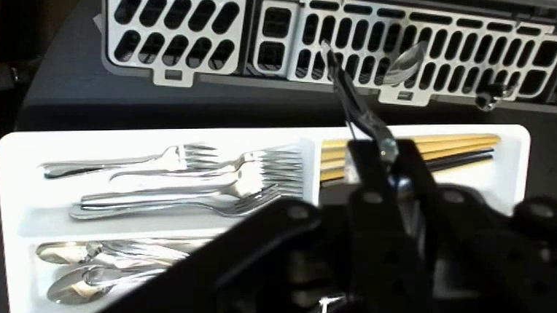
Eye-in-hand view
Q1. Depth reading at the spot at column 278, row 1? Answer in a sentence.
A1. It's about 36.1 centimeters away.

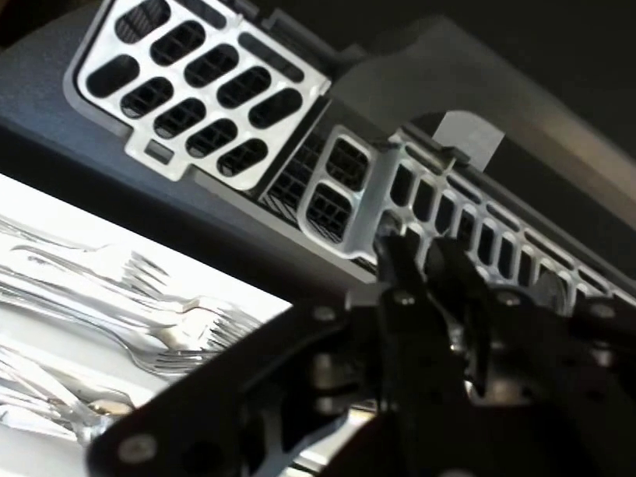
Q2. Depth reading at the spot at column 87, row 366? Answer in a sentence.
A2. It's about 37.7 centimeters away.

